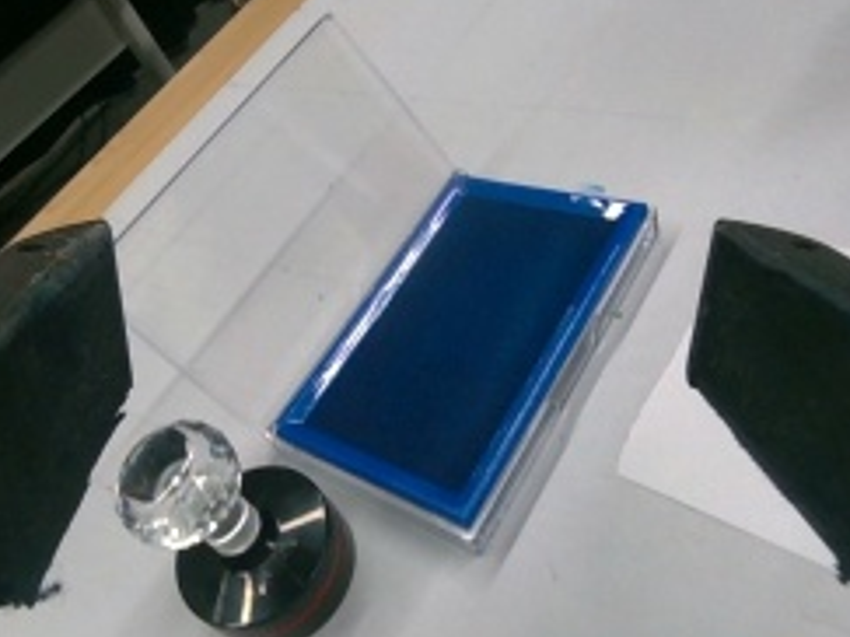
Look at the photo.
<question>How much jaw opening does the faceted crystal knob @ x=183, y=505 require, in cm? Answer in JSON.</question>
<answer>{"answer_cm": 3.1}</answer>
